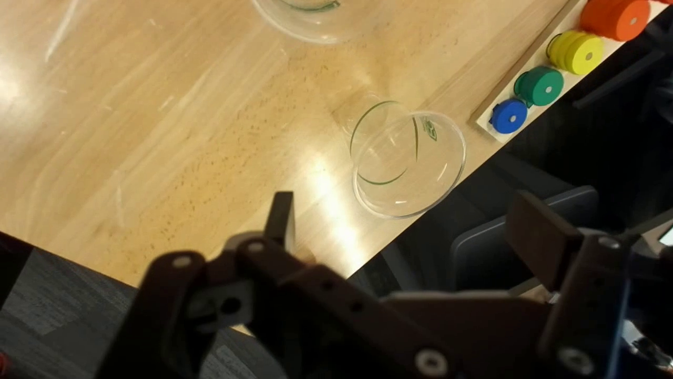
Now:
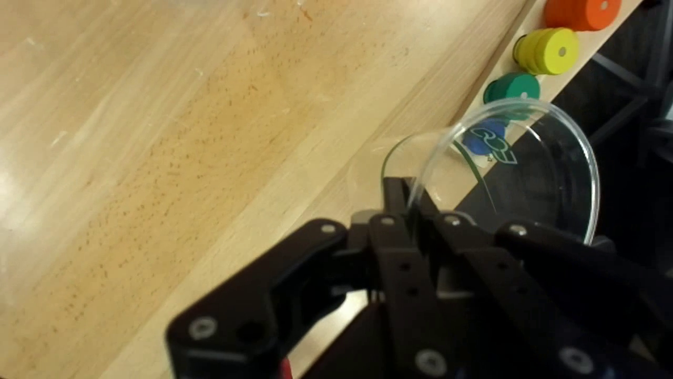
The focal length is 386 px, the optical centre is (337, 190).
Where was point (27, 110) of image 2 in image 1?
[144, 77]
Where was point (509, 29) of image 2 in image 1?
[548, 25]
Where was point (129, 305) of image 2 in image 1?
[209, 231]
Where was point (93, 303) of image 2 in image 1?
[183, 229]
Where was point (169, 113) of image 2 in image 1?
[255, 86]
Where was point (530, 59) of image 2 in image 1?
[561, 58]
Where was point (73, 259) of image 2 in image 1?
[171, 195]
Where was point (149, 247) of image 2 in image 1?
[229, 190]
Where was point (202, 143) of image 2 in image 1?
[278, 111]
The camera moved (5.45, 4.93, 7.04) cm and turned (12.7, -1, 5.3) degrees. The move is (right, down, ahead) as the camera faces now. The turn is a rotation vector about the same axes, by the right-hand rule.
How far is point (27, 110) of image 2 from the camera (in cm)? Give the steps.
Same point in image 1: (144, 77)
Lens distortion: small
Without the rotation = (144, 77) rotated by (-12.7, 1, -5.3) degrees = (153, 183)
Disparity in x = 153 - 27 = 126 px
Pixels from centre = 153 - 337 = -184 px
Depth = (focal length * move right - pixels from centre * move ahead) / disparity = (386 * 5.45 - (-184) * 7.04) / 126 = (2103.7 - (-1295.36)) / 126 = 3399.06 / 126 = 27.0 cm
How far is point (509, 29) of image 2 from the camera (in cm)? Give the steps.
Same point in image 1: (548, 25)
Lens distortion: small
Without the rotation = (548, 25) rotated by (-12.7, 1, -5.3) degrees = (530, 100)
Disparity in y = 100 - 29 = 71 px
Pixels from centre = 100 - 190 = -90 px
Depth = (focal length * move down - pixels from centre * move ahead) / disparity = (386 * 4.93 - (-90) * 7.04) / 71 = (1902.98 - (-633.6)) / 71 = 2536.58 / 71 = 35.7 cm
